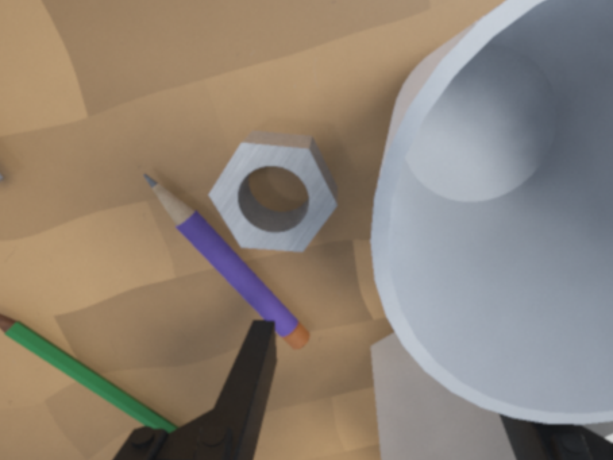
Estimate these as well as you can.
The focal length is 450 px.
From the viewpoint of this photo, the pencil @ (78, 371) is 21.4 cm away.
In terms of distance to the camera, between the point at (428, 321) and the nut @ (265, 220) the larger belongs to the nut @ (265, 220).
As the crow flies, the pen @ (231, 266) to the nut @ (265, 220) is 2.6 cm.
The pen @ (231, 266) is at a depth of 18.2 cm.
